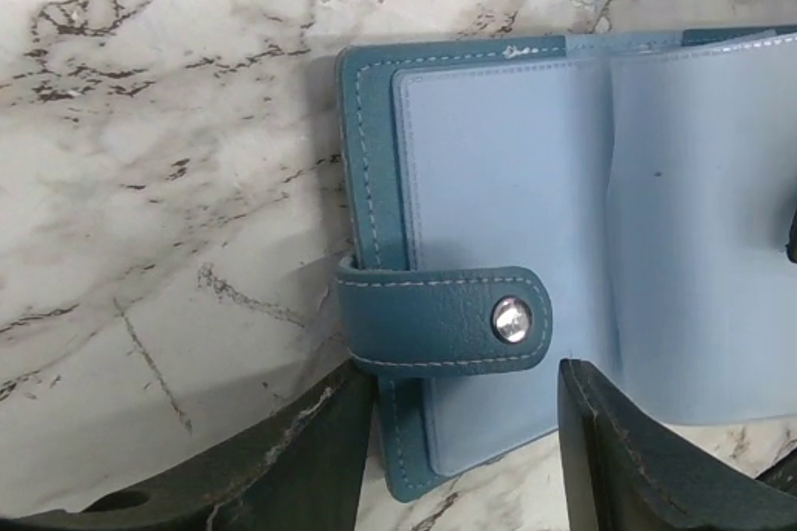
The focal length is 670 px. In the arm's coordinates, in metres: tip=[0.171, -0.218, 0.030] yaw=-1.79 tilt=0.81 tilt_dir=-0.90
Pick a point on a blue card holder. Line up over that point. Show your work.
Blue card holder: at (503, 127)
Going straight down, the gripper lands at: (451, 364)
Error right in the picture ≈ 0.014 m
Error up in the picture ≈ 0.053 m
Picture right, in the arm's axes = (cos(yaw), sin(yaw)) = (cos(-1.79), sin(-1.79)) = (-0.217, -0.976)
Picture up, in the arm's axes = (-sin(yaw), cos(yaw)) = (0.976, -0.217)
Move = error right × picture right + error up × picture up = 0.014 × (-0.217, -0.976) + 0.053 × (0.976, -0.217) = (0.049, -0.025) m
Goal = tip + move = (0.171, -0.218) + (0.049, -0.025) = (0.220, -0.243) m
Length of the move = √(0.049² + (-0.025)²) = 0.055 m
Already lined up (within 0.02 m)? 0.055 ≥ 0.02, so no
